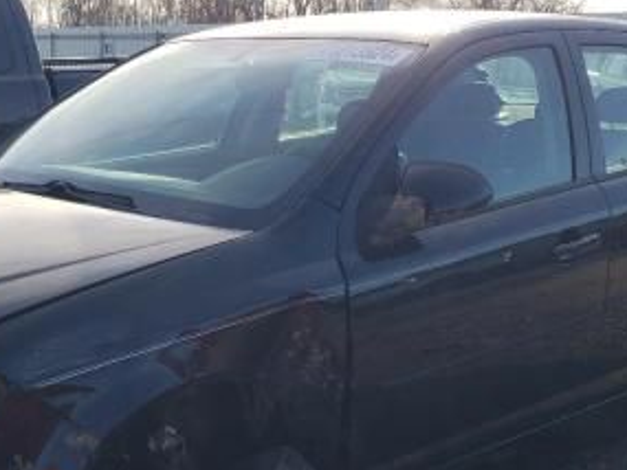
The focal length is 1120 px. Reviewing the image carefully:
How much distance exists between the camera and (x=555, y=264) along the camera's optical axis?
3.92 meters

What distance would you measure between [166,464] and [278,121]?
1.40 m

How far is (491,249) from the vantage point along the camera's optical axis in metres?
3.67

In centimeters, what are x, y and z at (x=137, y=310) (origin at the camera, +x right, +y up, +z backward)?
(-43, -18, -272)

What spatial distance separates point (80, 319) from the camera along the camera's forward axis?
103 inches

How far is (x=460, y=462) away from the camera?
3.72 m

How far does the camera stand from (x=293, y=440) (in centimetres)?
311

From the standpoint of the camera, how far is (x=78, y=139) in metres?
4.01

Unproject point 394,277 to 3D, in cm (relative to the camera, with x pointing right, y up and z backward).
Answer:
(24, -13, -333)

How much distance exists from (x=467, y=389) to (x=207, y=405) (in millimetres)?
1034

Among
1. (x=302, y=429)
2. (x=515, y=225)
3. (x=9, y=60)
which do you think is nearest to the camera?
(x=302, y=429)

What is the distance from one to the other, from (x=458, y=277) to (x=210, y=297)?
982 mm

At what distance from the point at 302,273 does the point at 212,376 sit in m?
0.43

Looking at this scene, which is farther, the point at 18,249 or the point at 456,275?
the point at 456,275

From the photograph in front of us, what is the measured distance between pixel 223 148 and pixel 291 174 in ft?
1.47

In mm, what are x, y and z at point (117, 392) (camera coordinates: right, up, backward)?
(-460, -368, -2591)

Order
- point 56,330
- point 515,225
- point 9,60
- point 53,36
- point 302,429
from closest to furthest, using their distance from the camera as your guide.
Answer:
1. point 56,330
2. point 302,429
3. point 515,225
4. point 9,60
5. point 53,36

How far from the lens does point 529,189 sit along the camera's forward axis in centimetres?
395

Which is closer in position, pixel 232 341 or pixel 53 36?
pixel 232 341

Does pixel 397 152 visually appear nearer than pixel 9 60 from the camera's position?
Yes

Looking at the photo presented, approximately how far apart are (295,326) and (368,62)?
1.07 metres

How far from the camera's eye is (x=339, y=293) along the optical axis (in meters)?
3.17

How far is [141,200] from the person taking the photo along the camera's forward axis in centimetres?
338
